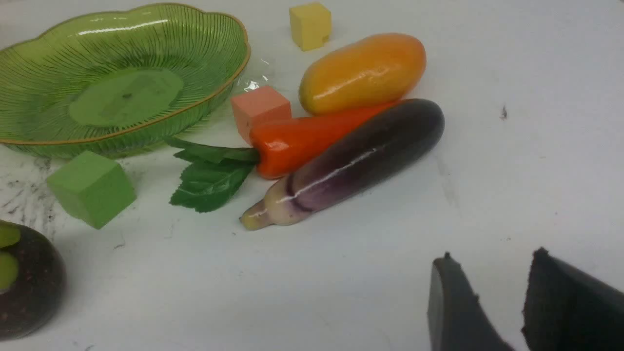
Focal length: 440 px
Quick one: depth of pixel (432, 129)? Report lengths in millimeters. roughly 315mm
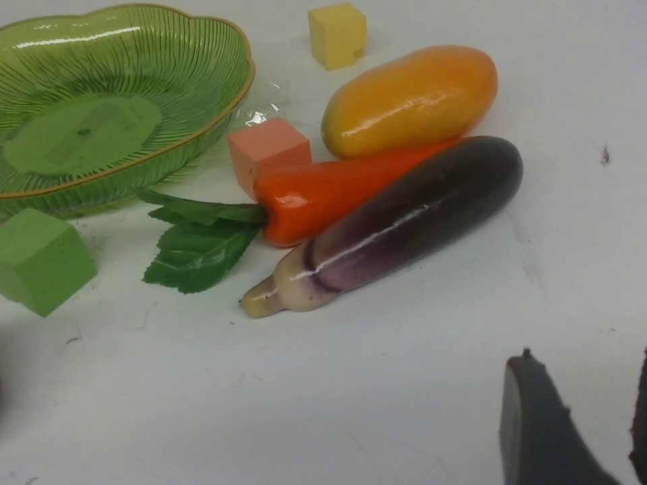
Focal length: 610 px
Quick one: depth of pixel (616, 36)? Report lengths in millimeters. roughly 484mm
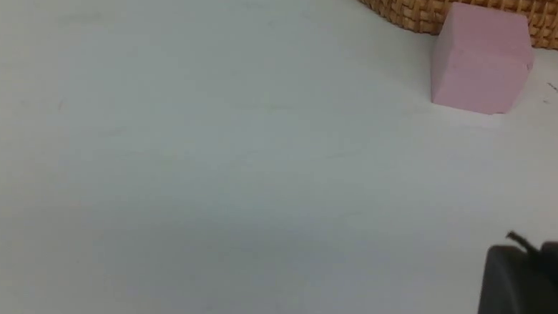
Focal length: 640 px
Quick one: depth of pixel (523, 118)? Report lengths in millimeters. roughly 312mm
